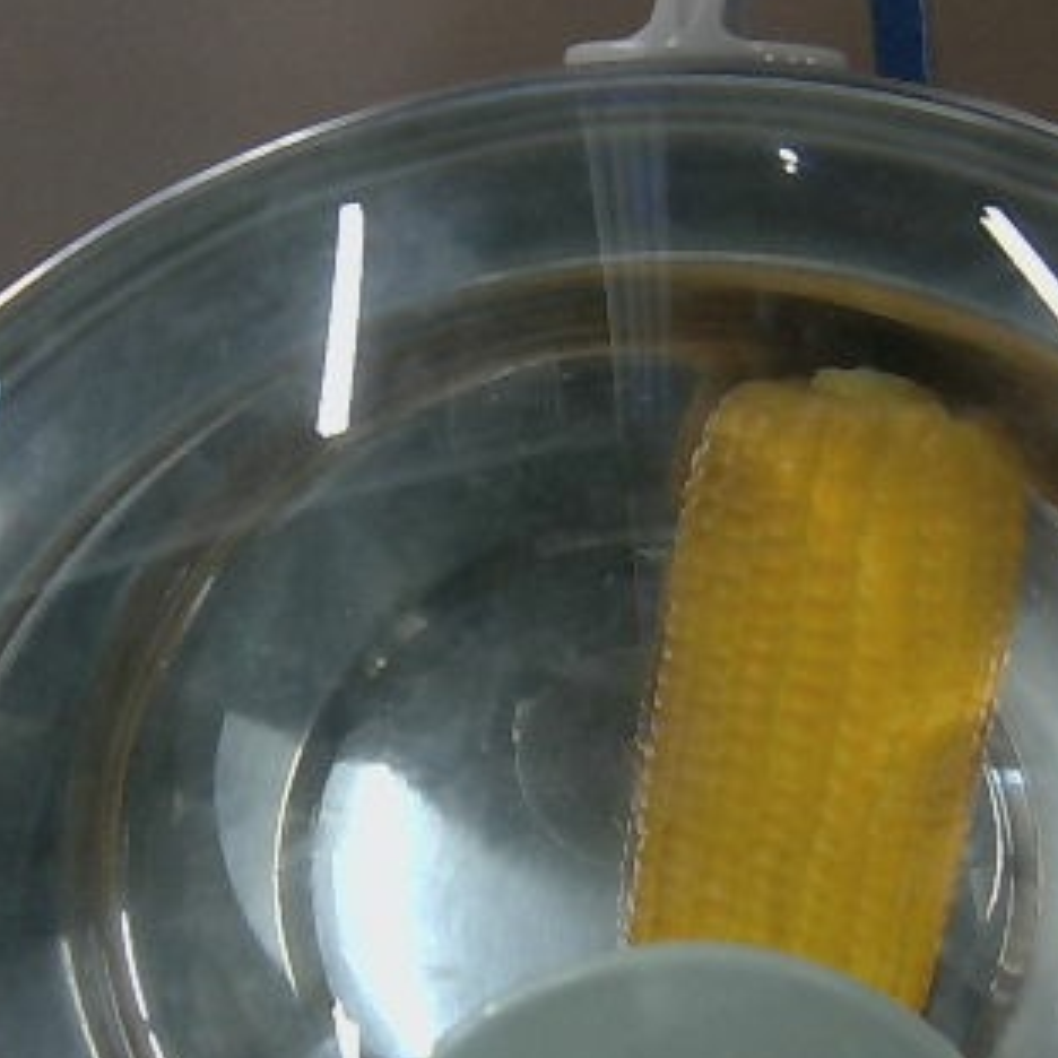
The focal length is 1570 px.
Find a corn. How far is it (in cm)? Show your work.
Pixel: (846, 578)
Endpoints: (663, 640), (988, 710)
Size in the image = √((988 - 663)² + (710 - 640)²) = 332 px
Real size ≈ 4.8 cm
Distance = focal length · real size / size in the image = 1570 · 4.8 / 332 = 22.7 cm
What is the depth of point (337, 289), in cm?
18.8
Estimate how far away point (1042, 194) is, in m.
0.18
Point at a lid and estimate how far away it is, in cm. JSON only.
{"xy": [161, 747], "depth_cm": 24.9}
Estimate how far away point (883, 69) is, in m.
0.29
